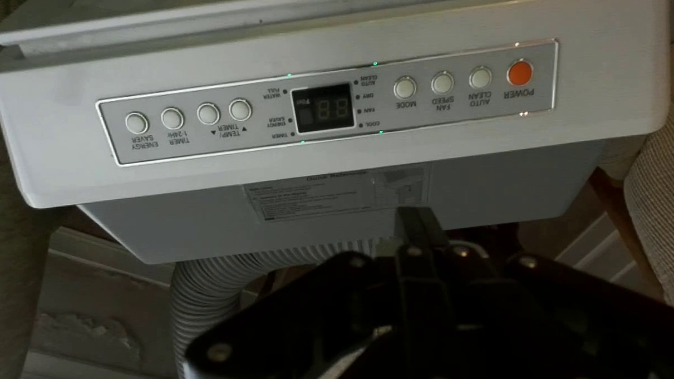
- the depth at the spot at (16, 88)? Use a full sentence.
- In this image, the depth of the spot at (16, 88) is roughly 11.0 inches.
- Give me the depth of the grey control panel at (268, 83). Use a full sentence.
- The camera's distance to the grey control panel at (268, 83) comes out to 10.9 inches.
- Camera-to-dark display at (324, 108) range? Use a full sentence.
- From the lens, the dark display at (324, 108) is about 11.2 inches away.
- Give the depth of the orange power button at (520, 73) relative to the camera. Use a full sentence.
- The distance from the camera to the orange power button at (520, 73) is 10.8 inches.
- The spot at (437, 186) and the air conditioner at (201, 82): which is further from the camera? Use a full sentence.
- Out of the spot at (437, 186) and the air conditioner at (201, 82), the one further from the camera is the spot at (437, 186).
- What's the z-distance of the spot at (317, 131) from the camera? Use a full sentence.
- In camera coordinates, the spot at (317, 131) has a depth of 11.4 inches.
